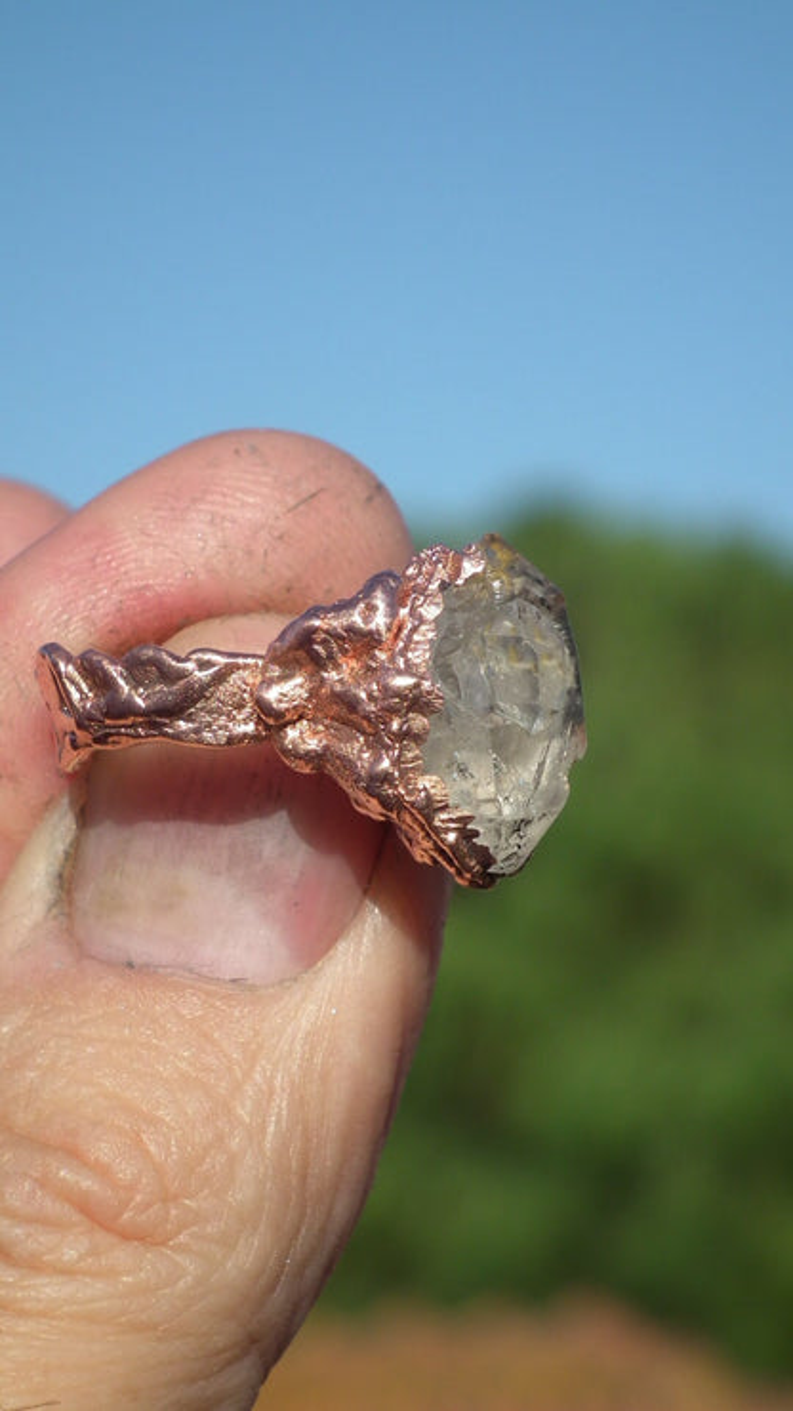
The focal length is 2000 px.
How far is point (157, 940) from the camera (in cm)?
11.2
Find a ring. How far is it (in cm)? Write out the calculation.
Pixel: (378, 702)
Edge pixels: (42, 691), (580, 710)
Span in the image = √((580 - 42)² + (710 - 691)²) = 538 px
Actual span ≈ 2.9 cm
Depth = focal length · actual span / span in the image = 2000 · 2.9 / 538 = 10.8 cm
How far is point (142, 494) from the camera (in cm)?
11.8
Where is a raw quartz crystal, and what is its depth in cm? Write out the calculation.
Pixel: (506, 704)
Edge pixels: (502, 540), (509, 872)
Span in the image = √((509 - 502)² + (872 - 540)²) = 332 px
Actual span ≈ 1.8 cm
Depth = focal length · actual span / span in the image = 2000 · 1.8 / 332 = 10.8 cm
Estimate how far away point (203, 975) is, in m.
0.111
